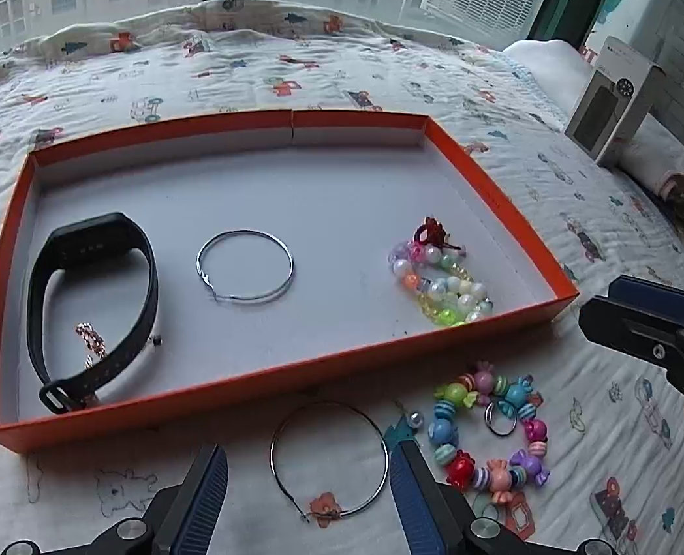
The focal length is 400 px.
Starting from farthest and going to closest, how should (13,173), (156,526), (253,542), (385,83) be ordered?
(385,83) → (13,173) → (253,542) → (156,526)

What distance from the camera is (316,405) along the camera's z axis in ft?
0.541

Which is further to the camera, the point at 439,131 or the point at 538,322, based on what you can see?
the point at 439,131

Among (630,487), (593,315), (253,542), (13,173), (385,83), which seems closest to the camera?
(253,542)

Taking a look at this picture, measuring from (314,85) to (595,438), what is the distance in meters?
0.382

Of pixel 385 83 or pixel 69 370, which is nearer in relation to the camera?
pixel 69 370

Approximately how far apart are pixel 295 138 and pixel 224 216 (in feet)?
0.320

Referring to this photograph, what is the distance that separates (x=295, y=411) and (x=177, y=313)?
0.240 feet

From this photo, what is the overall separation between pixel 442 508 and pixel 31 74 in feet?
1.763

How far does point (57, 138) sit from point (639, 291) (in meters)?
0.404

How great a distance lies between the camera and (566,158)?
0.438 meters

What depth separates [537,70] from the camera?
57.8 cm

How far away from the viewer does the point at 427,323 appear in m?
0.208

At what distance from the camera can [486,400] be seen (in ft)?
0.607

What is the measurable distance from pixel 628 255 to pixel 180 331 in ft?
1.312

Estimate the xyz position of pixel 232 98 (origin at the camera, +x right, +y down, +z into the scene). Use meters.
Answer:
(-0.094, -0.165, 0.328)

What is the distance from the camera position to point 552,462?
17.0 cm

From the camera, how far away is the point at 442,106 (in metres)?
0.417

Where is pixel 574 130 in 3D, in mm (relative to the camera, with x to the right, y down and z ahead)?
(333, -225, 481)

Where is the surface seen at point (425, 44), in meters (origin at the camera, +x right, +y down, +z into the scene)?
(0.140, -0.388, 0.570)

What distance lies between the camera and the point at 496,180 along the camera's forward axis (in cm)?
33.7

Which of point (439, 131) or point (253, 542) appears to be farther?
point (439, 131)

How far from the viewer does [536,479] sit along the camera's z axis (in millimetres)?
156
